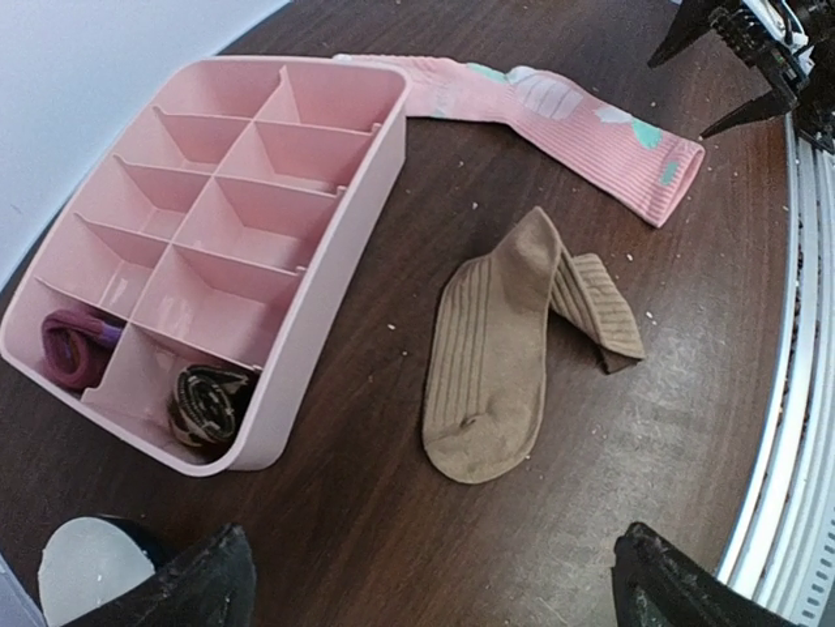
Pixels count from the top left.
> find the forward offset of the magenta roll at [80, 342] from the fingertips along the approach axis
about 5 inches
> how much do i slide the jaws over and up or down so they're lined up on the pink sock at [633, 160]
7 inches to the right; 3 inches up
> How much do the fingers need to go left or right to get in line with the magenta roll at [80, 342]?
9 inches to the left
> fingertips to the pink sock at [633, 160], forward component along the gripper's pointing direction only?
about 12 inches
